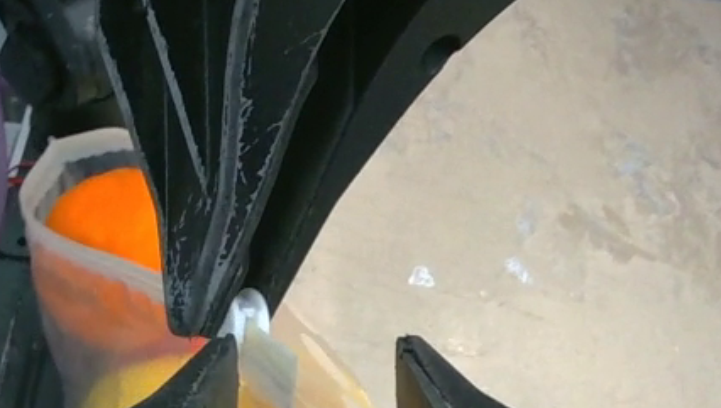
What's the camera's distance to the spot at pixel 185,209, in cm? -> about 15.8 cm
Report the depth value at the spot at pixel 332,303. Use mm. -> about 463 mm
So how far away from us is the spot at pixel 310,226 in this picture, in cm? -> about 15.5 cm
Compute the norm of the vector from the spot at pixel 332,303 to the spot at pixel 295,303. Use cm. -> about 2.4 cm
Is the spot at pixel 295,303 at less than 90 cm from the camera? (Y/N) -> Y
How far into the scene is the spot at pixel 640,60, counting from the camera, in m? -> about 0.656 m
